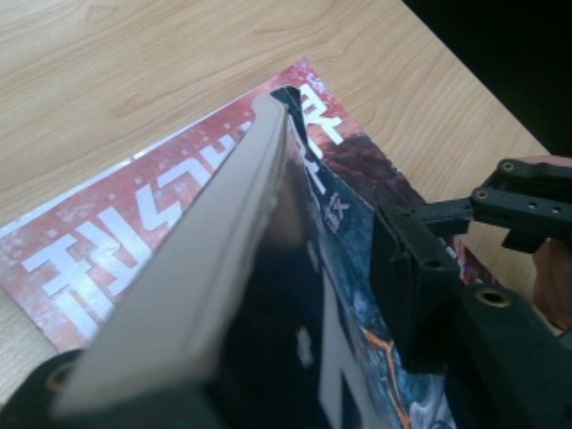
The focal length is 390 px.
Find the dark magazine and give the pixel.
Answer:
(206, 269)

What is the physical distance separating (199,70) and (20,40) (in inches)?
3.59

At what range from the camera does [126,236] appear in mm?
161

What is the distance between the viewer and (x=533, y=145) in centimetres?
34.3

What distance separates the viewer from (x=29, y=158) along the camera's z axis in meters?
0.181

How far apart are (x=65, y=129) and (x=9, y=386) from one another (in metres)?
0.116

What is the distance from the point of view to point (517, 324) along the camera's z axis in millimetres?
61

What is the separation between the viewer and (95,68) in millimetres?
209

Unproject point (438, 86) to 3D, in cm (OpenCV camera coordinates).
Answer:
(12.7, -10.6, 32.1)

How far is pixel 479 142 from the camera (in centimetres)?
31.5

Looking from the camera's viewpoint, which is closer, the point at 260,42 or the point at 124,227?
the point at 124,227

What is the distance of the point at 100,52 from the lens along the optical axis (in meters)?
0.214

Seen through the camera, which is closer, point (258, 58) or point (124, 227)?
point (124, 227)

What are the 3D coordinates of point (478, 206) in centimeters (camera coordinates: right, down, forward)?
(9.2, -0.4, 18.4)

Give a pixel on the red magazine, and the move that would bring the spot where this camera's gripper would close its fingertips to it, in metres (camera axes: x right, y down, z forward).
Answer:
(90, 260), offset (-0.088, 0.010, 0.039)

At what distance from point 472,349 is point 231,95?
0.209 meters

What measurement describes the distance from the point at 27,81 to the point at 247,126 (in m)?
0.111

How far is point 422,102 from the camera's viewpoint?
0.305 meters

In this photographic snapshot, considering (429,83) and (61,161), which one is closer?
(61,161)
